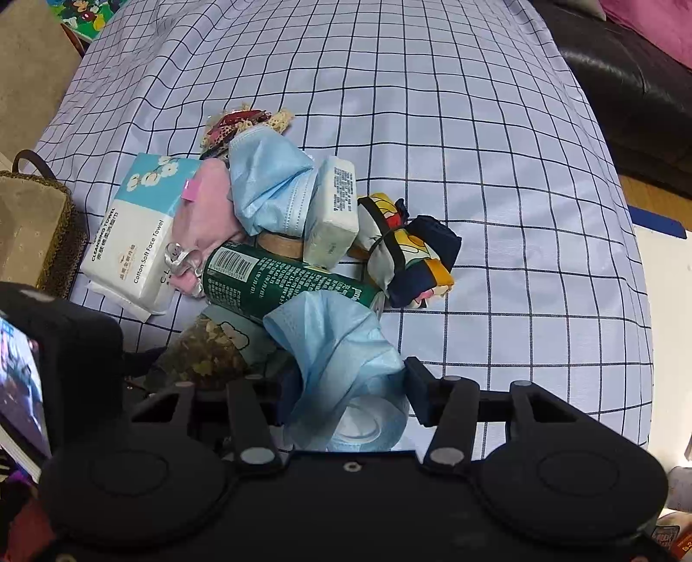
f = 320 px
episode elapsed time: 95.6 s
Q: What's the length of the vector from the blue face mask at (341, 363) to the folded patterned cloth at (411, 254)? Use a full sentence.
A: Measured point to point, the blue face mask at (341, 363) and the folded patterned cloth at (411, 254) are 0.109 m apart.
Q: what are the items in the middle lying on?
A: They're lying on a pale cloth with a dark grid pattern.
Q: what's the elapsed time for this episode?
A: The elapsed time is 95.6 s.
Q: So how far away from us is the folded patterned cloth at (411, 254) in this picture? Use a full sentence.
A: The z-distance from the camera to the folded patterned cloth at (411, 254) is 0.207 m.
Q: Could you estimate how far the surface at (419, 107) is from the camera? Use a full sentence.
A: The z-distance from the camera to the surface at (419, 107) is 0.282 m.
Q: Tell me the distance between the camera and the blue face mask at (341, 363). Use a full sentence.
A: The estimated depth of the blue face mask at (341, 363) from the camera is 0.119 m.
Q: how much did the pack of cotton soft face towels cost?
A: can't tell from the photo
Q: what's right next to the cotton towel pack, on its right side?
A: a pink cloth item
